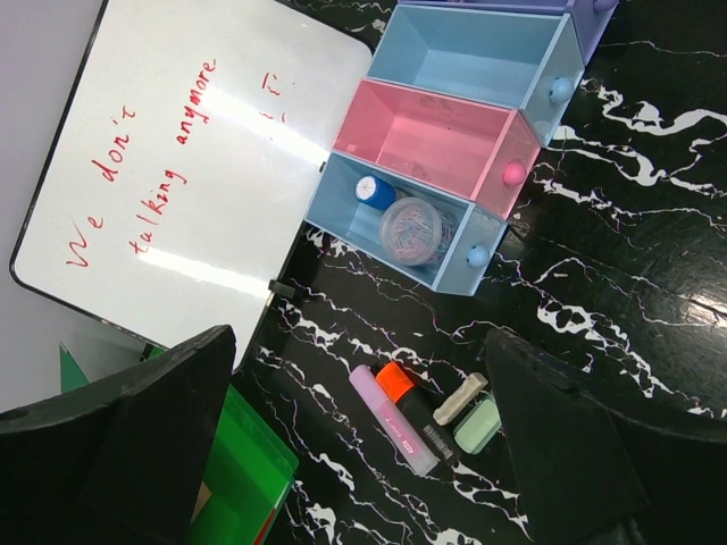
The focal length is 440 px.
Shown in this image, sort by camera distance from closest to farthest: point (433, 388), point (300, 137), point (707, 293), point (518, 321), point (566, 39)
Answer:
point (707, 293) → point (566, 39) → point (518, 321) → point (433, 388) → point (300, 137)

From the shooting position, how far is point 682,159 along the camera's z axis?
0.327m

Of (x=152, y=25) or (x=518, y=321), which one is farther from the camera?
(x=152, y=25)

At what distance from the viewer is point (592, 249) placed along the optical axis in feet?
1.160

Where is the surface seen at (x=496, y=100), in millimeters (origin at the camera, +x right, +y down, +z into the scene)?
(124, -166, 415)

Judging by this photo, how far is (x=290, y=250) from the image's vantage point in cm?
50.8

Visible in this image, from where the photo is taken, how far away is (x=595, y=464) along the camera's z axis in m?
0.080

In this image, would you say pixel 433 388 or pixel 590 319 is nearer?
pixel 590 319

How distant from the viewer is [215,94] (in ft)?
1.599

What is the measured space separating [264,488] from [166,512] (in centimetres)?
45.8

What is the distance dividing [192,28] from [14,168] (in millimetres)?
253

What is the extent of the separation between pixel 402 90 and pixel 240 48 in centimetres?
20.9

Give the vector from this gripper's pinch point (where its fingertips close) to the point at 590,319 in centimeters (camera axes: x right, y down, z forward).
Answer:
(17.9, 1.5, 19.8)

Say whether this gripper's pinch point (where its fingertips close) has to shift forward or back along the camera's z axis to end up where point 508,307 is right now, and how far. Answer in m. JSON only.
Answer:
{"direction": "forward", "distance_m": 0.236}

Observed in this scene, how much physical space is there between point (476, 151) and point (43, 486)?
16.37 inches

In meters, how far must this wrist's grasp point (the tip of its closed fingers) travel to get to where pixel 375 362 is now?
0.313

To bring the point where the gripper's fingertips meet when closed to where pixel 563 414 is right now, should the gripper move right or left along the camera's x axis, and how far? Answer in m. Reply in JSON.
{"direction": "right", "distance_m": 0.044}

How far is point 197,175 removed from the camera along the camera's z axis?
0.499 meters

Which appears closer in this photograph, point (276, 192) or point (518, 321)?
point (518, 321)

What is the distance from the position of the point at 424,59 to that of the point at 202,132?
25.5 cm

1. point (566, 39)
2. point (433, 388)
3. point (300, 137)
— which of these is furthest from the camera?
point (300, 137)

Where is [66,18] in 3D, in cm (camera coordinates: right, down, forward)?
(-31.8, -27.4, 46.6)

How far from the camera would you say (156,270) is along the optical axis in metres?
0.512

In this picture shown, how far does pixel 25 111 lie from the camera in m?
0.475

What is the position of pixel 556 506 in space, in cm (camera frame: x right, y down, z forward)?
(4.2, 5.0, 9.6)

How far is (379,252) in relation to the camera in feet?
1.383

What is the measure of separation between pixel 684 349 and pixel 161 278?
1.666 ft
